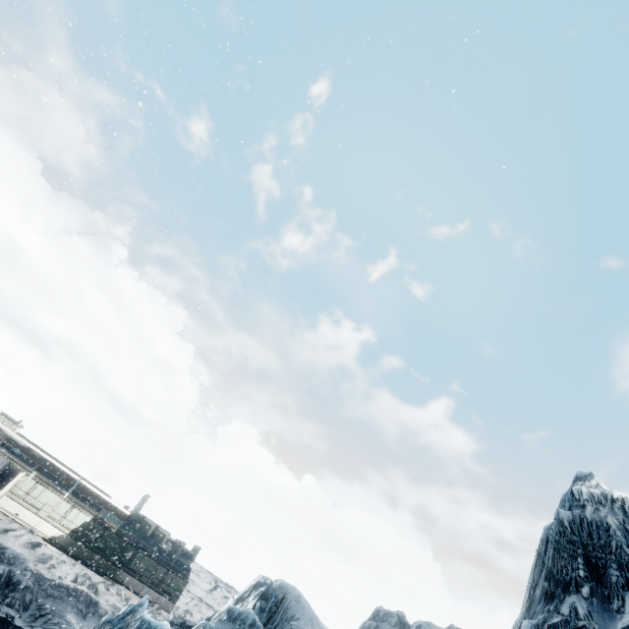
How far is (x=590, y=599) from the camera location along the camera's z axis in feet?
47.2

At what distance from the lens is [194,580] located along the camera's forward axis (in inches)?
1800

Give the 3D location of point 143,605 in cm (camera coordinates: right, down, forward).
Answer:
(-483, 825, 891)

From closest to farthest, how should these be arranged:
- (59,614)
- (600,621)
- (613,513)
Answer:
1. (600,621)
2. (59,614)
3. (613,513)

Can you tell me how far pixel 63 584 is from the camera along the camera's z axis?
16.1m

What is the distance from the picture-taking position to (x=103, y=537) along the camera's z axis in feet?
93.9

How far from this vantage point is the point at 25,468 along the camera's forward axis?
27734mm

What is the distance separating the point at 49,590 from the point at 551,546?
26127 mm

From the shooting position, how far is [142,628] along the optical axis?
324 inches

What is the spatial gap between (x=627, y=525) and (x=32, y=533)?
4016 centimetres

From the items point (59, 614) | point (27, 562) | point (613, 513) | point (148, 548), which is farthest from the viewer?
point (148, 548)

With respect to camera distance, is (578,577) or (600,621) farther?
(578,577)

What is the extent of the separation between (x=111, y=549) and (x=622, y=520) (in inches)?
1518

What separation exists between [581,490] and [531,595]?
6837 millimetres

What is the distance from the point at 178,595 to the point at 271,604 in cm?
3251

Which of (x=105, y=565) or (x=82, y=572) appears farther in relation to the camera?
(x=105, y=565)

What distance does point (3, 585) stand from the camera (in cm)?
1388

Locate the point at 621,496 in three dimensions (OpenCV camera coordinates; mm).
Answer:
(18112, 10751, 18547)

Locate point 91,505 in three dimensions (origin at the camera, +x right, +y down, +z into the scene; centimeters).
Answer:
(-2409, 2068, 3403)

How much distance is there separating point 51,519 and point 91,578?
6.08 m

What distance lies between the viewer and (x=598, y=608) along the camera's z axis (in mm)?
13914

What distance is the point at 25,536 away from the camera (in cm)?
2375

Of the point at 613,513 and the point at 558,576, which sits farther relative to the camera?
the point at 613,513
